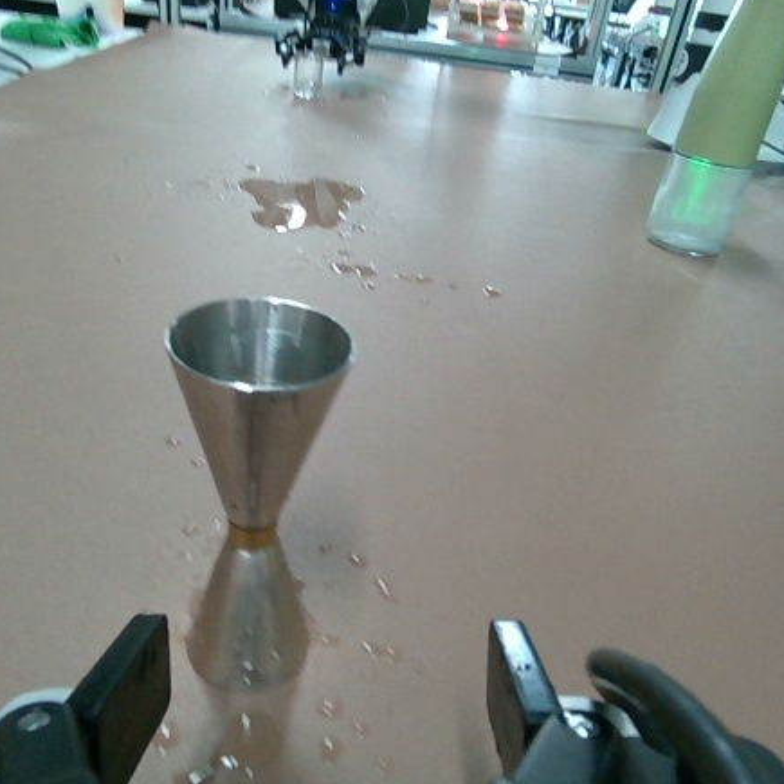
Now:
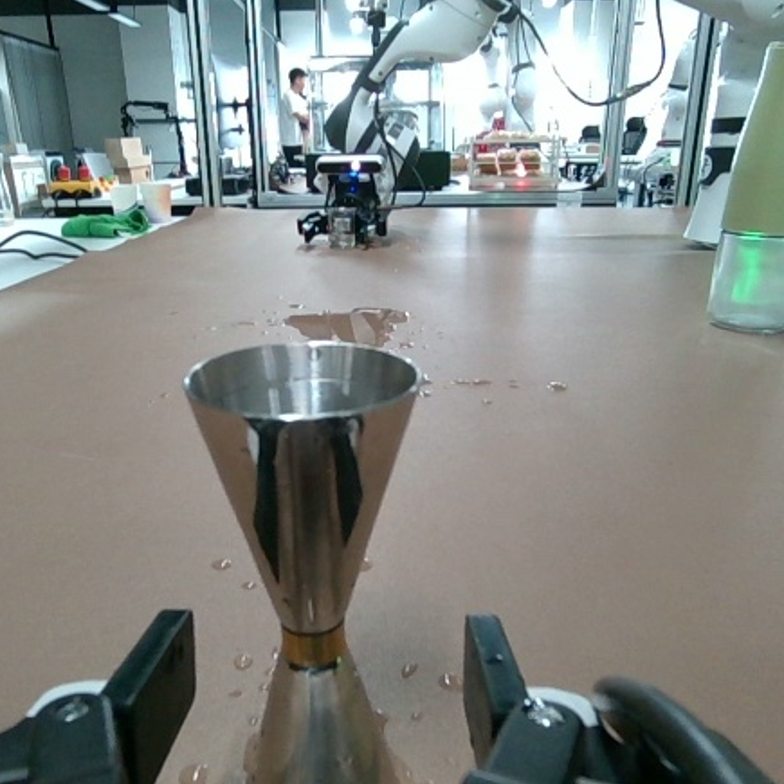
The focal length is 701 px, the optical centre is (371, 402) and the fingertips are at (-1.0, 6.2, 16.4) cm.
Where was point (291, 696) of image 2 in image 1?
[231, 571]
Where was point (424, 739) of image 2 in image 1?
[331, 602]
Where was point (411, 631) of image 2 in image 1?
[331, 514]
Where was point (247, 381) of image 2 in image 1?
[215, 329]
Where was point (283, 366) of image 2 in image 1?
[246, 319]
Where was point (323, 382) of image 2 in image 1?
[278, 334]
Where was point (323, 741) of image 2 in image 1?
[254, 605]
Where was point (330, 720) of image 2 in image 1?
[261, 590]
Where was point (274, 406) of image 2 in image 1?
[236, 353]
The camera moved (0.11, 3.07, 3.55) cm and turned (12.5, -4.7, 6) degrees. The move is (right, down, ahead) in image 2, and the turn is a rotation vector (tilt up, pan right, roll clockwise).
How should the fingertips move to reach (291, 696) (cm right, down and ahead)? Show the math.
Match in image 1: (231, 571)
Lens distortion: small
Corrected for the turn = (231, 571) rotated by (-12.5, 4.7, -6) degrees = (309, 753)
Disparity in y = 753 - 696 = 57 px
Pixels from centre = 753 - 402 = 351 px
Depth = (focal length × move down - pixels from centre × move ahead) / disparity = (701 × 3.07 - 351 × 3.55) / 57 = (2152.07 - 1246.05) / 57 = 906.02 / 57 = 15.9 cm
Right of the camera = (x - centre x) × depth / focal length = (291 - 371) × 15.9 / 701 = -1.8 cm
Down from the camera = (y - centre y) × depth / focal length = (696 - 402) × 15.9 / 701 = 6.7 cm
Offset = (right, down, depth) - fingertips = (-1.8, 6.7, 15.9) - (-1.0, 6.2, 16.4) = (-0.8, 0.5, -0.5) cm
If I closed now, would that point be between the fingertips? yes
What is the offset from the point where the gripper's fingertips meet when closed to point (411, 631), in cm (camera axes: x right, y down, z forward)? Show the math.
Match in image 1: (331, 514)
Lens distortion: small
Corrected for the turn = (331, 514) rotated by (-12.5, 4.7, -6) degrees = (409, 680)
Disparity in y = 680 - 631 = 49 px
Pixels from centre = 680 - 402 = 278 px
Depth = (focal length × move down - pixels from centre × move ahead) / disparity = (701 × 3.07 - 278 × 3.55) / 49 = (2152.07 - 986.9) / 49 = 1165.17 / 49 = 23.8 cm
Right of the camera = (x - centre x) × depth / focal length = (411 - 371) × 23.8 / 701 = 1.4 cm
Down from the camera = (y - centre y) × depth / focal length = (631 - 402) × 23.8 / 701 = 7.8 cm
Offset = (right, down, depth) - fingertips = (1.4, 7.8, 23.8) - (-1.0, 6.2, 16.4) = (2.4, 1.6, 7.4) cm
If I closed now, would that point be between the fingertips? no
